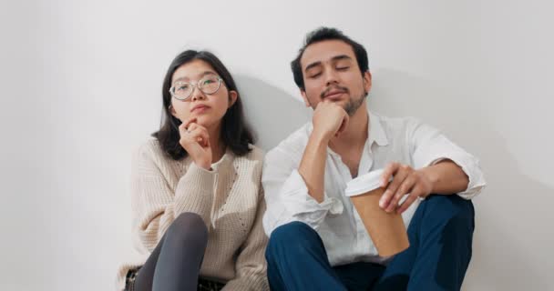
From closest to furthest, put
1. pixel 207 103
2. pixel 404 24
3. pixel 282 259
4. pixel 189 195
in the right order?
pixel 282 259, pixel 189 195, pixel 207 103, pixel 404 24

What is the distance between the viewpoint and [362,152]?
153 cm

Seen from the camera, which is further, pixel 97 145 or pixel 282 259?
pixel 97 145

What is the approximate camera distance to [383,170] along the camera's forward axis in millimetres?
1042

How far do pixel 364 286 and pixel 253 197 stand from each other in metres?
0.42

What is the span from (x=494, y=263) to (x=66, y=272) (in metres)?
1.44

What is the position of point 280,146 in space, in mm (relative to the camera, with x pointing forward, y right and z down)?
(1508, 10, 4)

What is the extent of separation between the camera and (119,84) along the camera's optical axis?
1787 millimetres

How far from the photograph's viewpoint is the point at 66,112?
69.8 inches

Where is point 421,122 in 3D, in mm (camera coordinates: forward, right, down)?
(1589, 456, -73)

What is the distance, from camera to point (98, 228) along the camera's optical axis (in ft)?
5.65

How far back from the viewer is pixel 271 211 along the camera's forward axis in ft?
4.25

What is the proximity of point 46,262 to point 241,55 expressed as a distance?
0.97 m

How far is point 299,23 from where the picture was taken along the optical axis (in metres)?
1.80

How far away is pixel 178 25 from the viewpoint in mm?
1805

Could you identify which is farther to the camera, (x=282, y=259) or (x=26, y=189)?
(x=26, y=189)

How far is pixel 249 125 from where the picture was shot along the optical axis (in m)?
1.77

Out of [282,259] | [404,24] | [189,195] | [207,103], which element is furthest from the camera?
[404,24]

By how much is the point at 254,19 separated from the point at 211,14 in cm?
16

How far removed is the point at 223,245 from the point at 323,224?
11.5 inches

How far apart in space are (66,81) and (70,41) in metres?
0.15

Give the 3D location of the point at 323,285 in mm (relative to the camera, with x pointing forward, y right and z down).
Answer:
(998, 91, 278)
